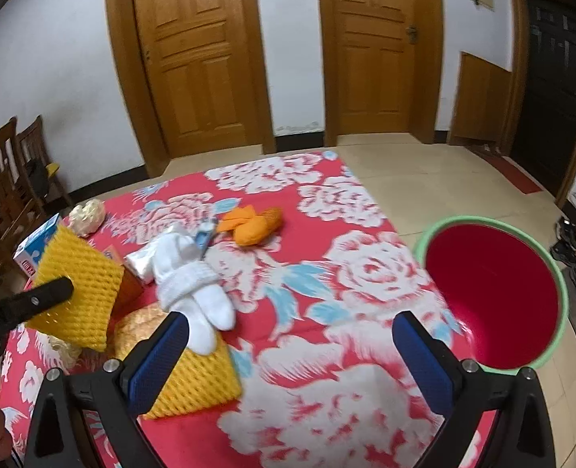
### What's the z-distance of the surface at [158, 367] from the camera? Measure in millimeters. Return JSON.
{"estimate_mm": 73}

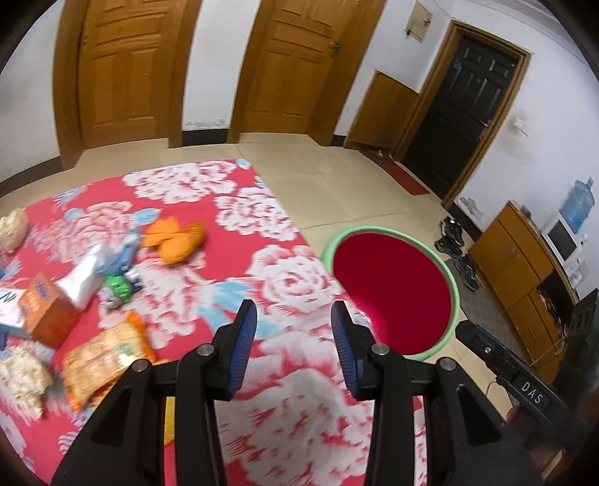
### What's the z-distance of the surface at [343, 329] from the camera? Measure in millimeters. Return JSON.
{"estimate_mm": 92}

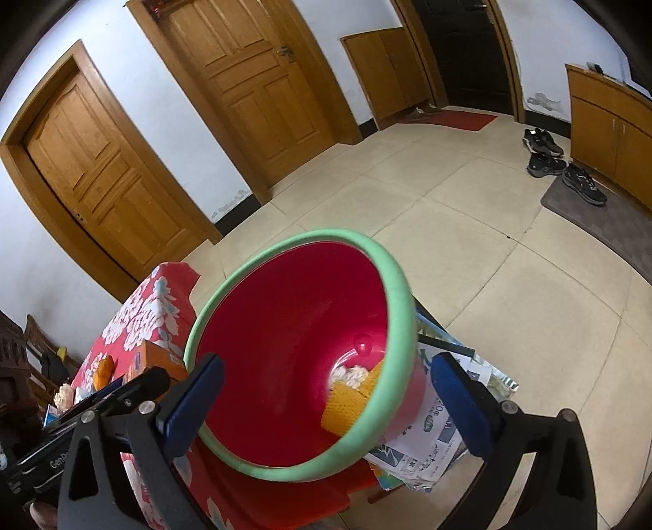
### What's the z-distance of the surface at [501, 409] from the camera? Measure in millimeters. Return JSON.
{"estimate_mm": 61}

